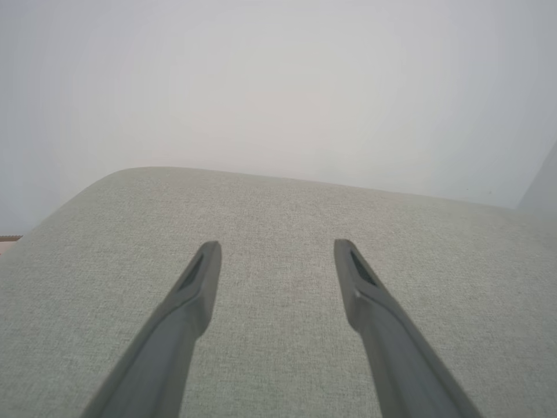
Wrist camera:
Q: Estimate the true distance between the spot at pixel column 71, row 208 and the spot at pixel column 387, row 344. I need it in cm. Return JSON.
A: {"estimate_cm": 45.9}
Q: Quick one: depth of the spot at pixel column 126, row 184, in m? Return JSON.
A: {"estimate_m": 0.457}
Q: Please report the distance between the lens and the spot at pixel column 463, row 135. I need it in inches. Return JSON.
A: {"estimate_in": 26.3}
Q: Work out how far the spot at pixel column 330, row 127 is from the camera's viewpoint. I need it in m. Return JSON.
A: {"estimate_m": 0.667}
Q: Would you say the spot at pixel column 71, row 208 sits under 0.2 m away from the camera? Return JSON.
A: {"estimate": false}
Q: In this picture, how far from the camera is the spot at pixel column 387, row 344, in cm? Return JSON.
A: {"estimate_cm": 6.7}
